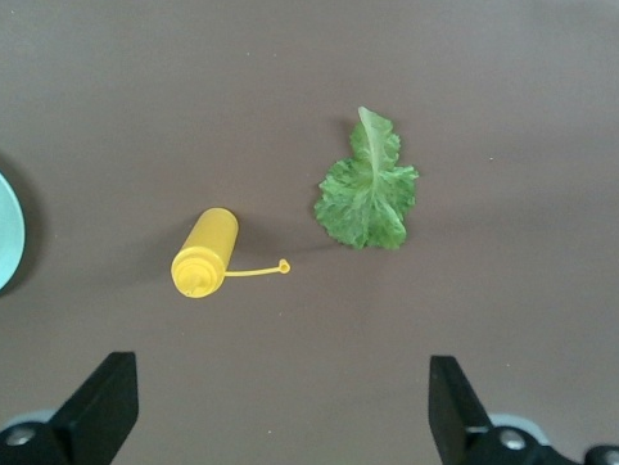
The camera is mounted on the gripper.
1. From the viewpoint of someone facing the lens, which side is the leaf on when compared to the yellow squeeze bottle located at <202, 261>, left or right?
Left.
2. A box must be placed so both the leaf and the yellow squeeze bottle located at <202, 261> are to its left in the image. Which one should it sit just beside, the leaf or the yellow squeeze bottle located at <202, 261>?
The leaf.
